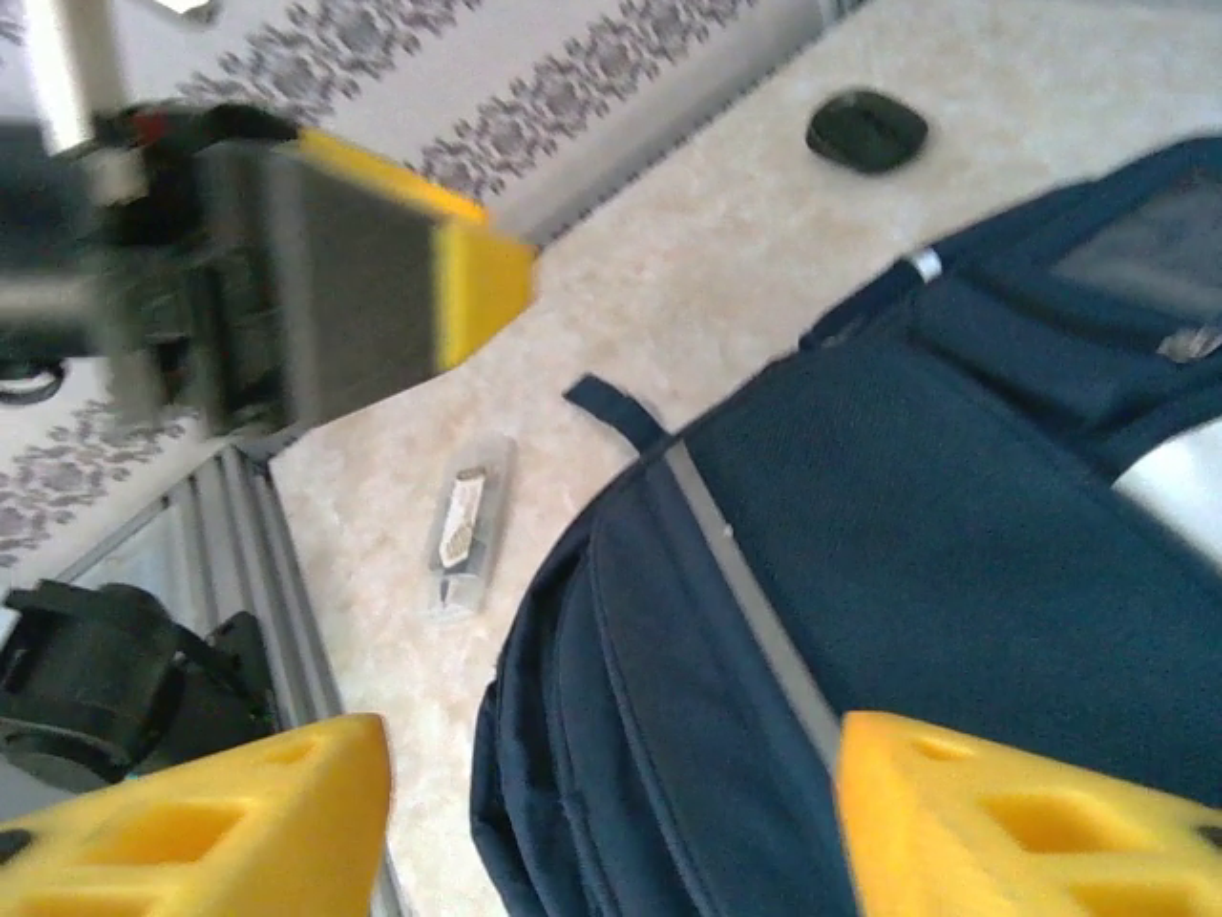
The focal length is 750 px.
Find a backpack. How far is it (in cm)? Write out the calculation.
Location: (892, 530)
Edges: (569, 527), (1171, 527)
Span in pixels = 1171 − 569 = 602 px
Real span ≈ 21.8 cm
Depth = focal length × real span / span in pixels = 750 × 21.8 / 602 = 27.2 cm
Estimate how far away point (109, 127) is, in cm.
16.0
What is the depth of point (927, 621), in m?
0.22
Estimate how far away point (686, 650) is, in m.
0.25
